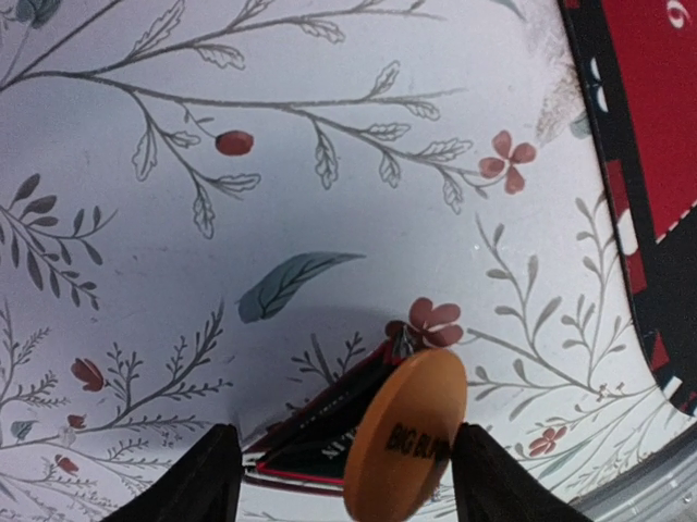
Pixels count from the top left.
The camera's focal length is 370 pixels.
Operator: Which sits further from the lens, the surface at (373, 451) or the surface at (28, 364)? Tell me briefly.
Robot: The surface at (28, 364), I'd say.
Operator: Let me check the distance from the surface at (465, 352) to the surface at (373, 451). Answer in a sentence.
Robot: They're about 0.042 m apart.
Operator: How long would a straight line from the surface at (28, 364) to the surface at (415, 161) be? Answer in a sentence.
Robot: It's about 0.130 m.
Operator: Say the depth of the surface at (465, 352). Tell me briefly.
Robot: Looks like 0.095 m.
